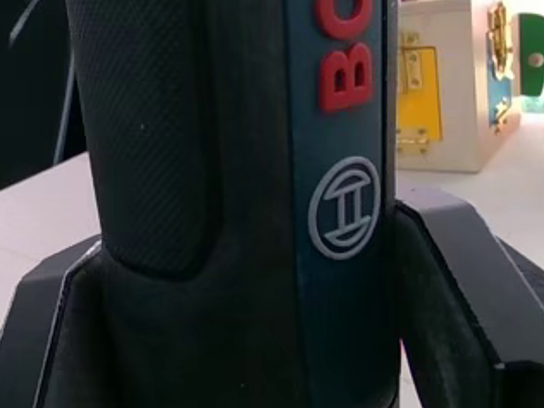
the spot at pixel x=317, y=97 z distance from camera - 6.8 centimetres.
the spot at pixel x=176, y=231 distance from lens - 7.0 centimetres.
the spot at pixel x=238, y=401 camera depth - 7.7 centimetres.
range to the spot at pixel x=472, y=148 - 56.7 centimetres.
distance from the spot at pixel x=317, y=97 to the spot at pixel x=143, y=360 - 3.7 centimetres.
